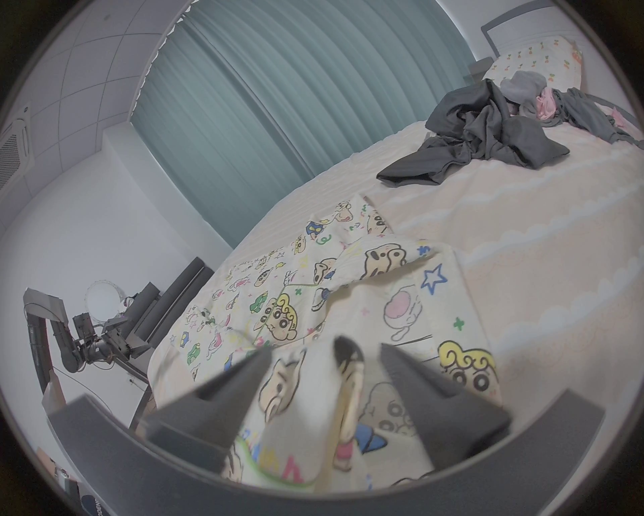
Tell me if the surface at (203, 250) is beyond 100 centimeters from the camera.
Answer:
yep
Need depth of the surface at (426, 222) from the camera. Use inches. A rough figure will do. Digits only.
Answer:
7
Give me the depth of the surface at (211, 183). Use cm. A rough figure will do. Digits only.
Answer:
170
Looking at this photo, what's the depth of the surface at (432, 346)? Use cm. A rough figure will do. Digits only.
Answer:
9
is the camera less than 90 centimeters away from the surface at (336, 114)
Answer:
nope
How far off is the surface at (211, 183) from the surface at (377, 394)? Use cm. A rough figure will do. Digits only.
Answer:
228
